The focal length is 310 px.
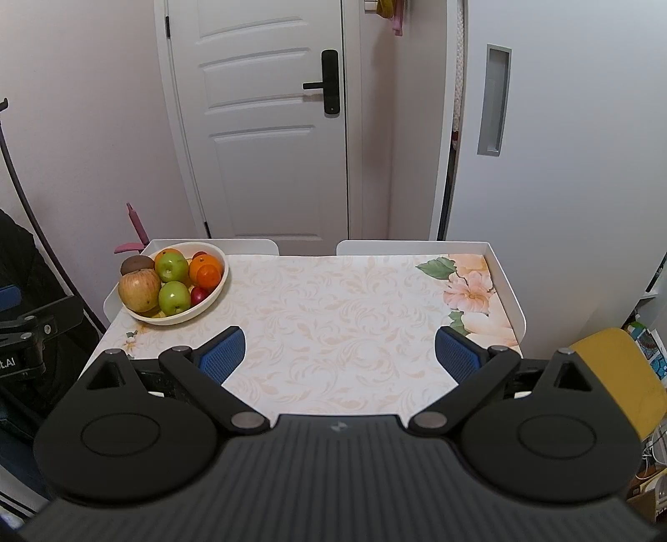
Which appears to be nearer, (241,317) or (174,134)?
(241,317)

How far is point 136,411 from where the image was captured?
0.051m

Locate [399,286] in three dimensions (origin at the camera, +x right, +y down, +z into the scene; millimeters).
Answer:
(101, 48, 492)

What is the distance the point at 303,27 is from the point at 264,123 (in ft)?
1.516

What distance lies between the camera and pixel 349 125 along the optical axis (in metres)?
1.240

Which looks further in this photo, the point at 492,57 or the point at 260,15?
the point at 260,15

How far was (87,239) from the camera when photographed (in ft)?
2.604

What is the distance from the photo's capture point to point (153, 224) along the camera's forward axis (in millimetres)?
1198

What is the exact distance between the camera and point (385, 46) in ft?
3.346

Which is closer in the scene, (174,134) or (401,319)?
(401,319)

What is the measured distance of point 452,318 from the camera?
432 mm

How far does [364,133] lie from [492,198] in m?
0.845

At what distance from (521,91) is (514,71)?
0.038 m

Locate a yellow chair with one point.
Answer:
(620, 375)

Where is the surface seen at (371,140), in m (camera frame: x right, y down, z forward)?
(0.149, -0.502, 1.276)

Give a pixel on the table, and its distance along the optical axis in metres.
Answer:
(333, 300), 0.475 metres

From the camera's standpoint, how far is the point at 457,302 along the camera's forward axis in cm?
45.9

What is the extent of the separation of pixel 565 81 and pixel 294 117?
107.8cm

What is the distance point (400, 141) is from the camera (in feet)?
3.284
